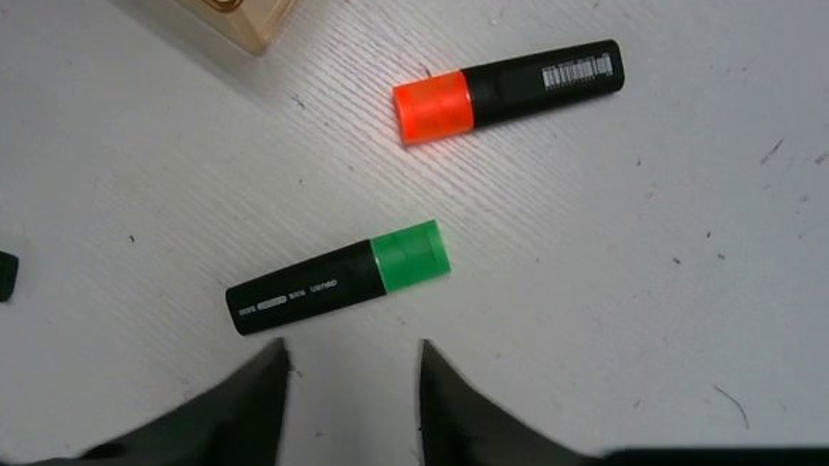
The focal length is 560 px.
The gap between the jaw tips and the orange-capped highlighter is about 150 mm.
